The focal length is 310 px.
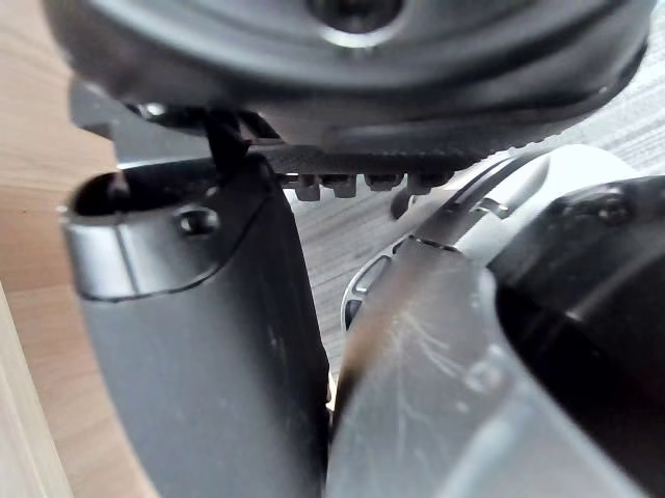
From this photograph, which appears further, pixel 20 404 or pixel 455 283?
pixel 20 404

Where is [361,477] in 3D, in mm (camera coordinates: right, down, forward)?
(5, 45, 65)

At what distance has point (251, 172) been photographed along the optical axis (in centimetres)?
6.1

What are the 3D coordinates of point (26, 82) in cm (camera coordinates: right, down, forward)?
(-24.2, -13.6, 23.8)

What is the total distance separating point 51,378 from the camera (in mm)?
262

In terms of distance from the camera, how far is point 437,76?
5.0 centimetres

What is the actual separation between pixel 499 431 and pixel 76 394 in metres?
0.350

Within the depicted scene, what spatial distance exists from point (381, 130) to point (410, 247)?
0.055 metres

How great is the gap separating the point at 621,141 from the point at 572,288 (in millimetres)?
641

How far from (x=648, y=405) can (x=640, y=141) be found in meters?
0.663

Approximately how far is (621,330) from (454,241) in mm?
47

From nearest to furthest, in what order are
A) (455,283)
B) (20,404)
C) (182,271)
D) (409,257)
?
1. (182,271)
2. (455,283)
3. (409,257)
4. (20,404)

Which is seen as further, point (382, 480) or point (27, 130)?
point (27, 130)

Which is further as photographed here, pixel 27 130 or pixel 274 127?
pixel 27 130

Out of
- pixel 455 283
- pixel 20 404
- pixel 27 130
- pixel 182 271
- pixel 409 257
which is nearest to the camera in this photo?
pixel 182 271

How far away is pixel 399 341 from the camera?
76mm

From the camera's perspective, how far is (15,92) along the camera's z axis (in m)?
0.240

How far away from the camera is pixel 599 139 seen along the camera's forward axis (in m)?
0.535

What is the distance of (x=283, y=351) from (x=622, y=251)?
84 mm

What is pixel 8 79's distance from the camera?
0.748ft

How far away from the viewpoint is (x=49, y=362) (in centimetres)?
26.5

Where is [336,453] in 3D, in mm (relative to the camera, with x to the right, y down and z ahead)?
(0, 45, 71)

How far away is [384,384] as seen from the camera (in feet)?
0.234
